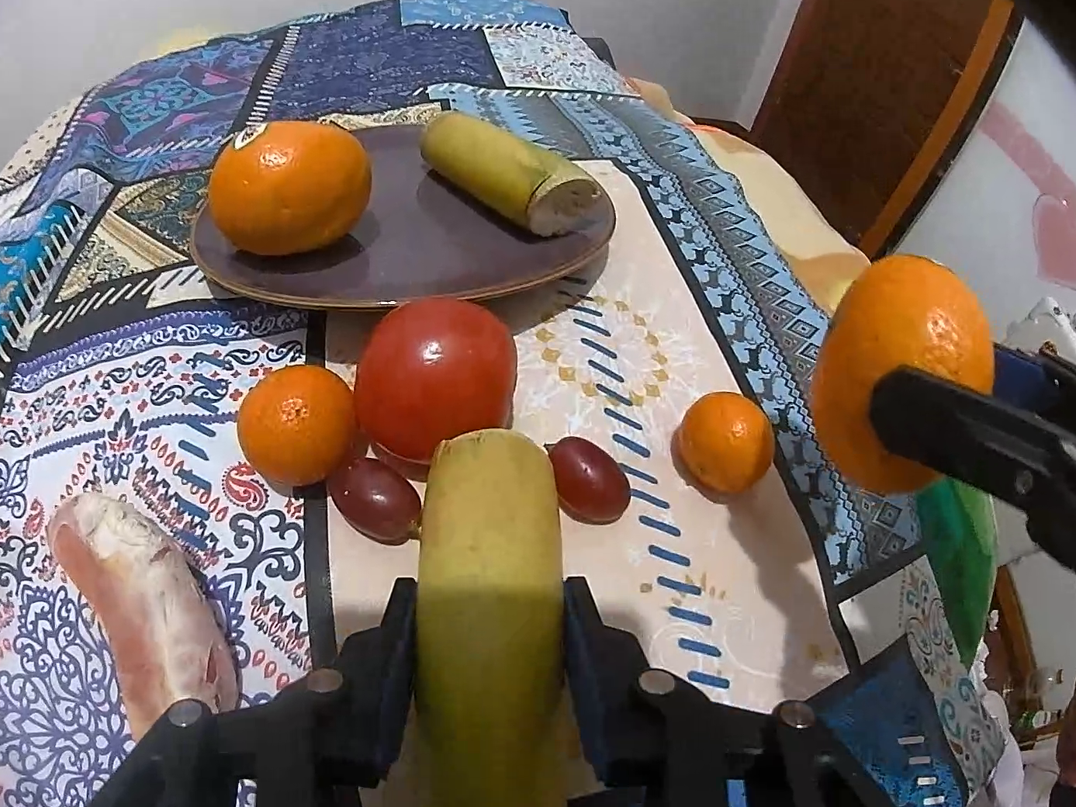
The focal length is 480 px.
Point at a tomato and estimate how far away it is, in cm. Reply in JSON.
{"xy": [435, 377], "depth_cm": 12.0}
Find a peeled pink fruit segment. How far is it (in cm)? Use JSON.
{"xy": [145, 613], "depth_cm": 9.7}
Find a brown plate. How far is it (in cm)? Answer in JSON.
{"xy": [444, 249], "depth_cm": 18.5}
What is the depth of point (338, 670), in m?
0.082
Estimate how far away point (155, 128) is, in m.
0.232
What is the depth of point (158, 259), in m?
0.176
